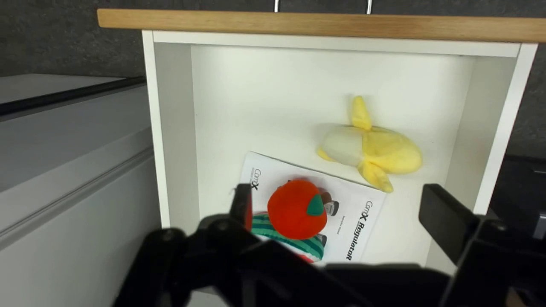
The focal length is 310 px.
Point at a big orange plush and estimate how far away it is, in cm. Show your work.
Location: (296, 212)
Opposite edges: (288, 181), (304, 239)
Size in the image = sqrt((304 - 288)^2 + (239 - 181)^2) = 60 px
True size ≈ 8.0 cm
Depth = focal length * true size / size in the image = 310 * 8.0 / 60 = 41.3 cm
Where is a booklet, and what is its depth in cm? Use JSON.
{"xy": [353, 208], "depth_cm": 47.5}
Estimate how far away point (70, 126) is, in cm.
55.4
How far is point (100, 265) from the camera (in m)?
0.484
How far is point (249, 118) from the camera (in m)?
0.466
